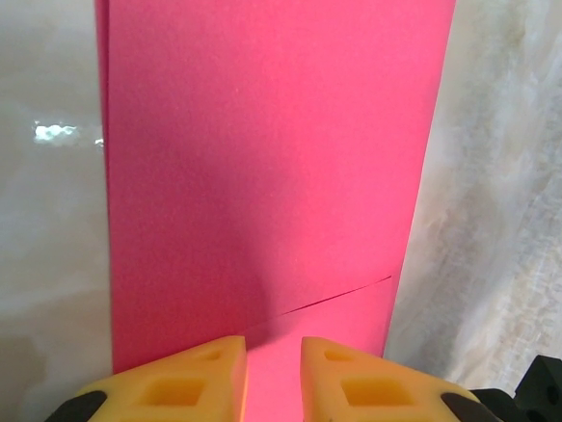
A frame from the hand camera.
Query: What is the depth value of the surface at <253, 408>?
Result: 10 centimetres
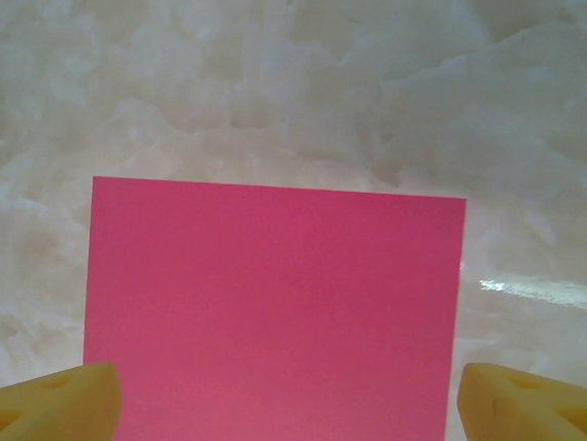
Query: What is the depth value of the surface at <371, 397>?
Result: 19 centimetres
